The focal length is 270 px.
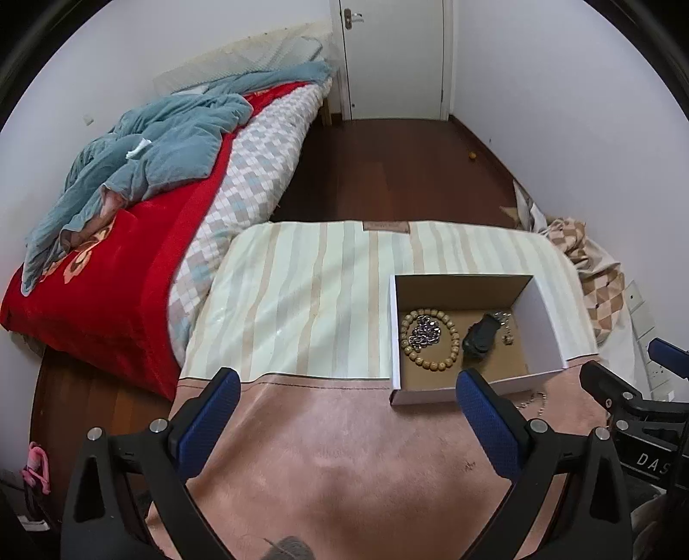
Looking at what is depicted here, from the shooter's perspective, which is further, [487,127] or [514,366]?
[487,127]

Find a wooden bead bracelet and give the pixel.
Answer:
[450, 344]

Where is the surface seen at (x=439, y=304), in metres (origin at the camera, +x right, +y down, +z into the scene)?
(0.113, 0.014, 0.305)

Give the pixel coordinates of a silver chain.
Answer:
[424, 334]

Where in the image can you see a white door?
(396,56)

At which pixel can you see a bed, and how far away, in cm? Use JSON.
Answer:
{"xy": [128, 267], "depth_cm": 33.5}

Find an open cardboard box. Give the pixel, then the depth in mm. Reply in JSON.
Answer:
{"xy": [542, 314], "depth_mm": 234}

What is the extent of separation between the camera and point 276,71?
47.92 inches

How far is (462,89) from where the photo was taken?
1454mm

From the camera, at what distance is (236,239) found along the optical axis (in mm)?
428

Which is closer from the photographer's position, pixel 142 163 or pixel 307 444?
pixel 307 444

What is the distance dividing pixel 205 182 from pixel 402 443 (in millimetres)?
590

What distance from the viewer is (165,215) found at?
0.41 meters

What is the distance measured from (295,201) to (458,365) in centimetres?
115.5

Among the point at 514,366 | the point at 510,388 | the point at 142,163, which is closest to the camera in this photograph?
the point at 510,388

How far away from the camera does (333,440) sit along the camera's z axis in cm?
24.1

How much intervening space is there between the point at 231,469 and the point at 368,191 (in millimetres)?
1257

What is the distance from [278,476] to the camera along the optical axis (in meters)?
0.22

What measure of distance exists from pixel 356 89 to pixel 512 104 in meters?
1.28

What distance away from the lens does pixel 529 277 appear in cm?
25.6

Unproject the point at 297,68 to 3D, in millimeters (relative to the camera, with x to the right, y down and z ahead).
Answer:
(-311, -1427, 1212)

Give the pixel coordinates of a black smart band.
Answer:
(480, 334)

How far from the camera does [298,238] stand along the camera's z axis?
41.1 centimetres
